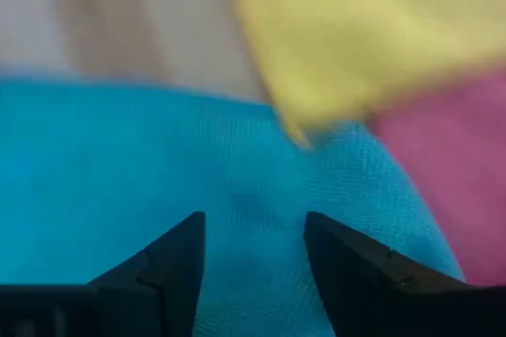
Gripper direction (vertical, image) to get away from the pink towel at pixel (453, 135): down.
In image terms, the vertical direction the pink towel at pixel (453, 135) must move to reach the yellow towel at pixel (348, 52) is up.
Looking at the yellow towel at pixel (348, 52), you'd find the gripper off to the left in this shot.
